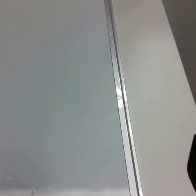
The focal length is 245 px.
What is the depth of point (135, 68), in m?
0.474
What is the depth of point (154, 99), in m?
0.430
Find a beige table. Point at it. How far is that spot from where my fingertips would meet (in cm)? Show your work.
Where the fingertips would meet: at (89, 162), depth ≈ 12.0 cm
Beige table: at (154, 81), depth ≈ 45.5 cm
Ahead = object depth − fingertip depth = 45.5 − 12.0 = 33.5 cm
Right of the fingertips ≈ 13.3 cm
Down from the fingertips ≈ -6.4 cm
Distance = √(ahead² + right² + down²) = √(33.5² + 13.3² + (-6.4)²) = 36.6 cm
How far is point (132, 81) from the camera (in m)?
0.452
